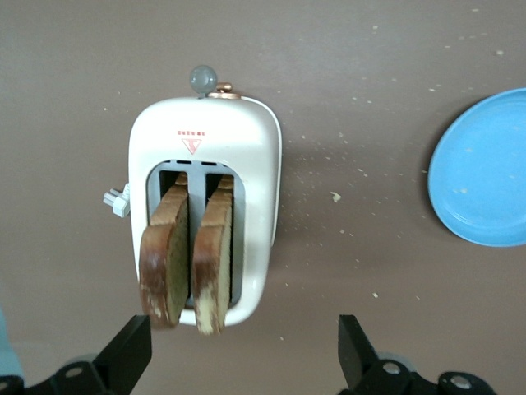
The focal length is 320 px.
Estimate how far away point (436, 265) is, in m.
0.46
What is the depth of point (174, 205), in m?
0.26
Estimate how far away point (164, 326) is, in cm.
25.1
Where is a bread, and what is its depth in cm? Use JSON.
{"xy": [163, 257], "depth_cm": 22.8}
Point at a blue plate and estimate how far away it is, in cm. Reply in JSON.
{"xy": [477, 168], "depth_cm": 40.4}
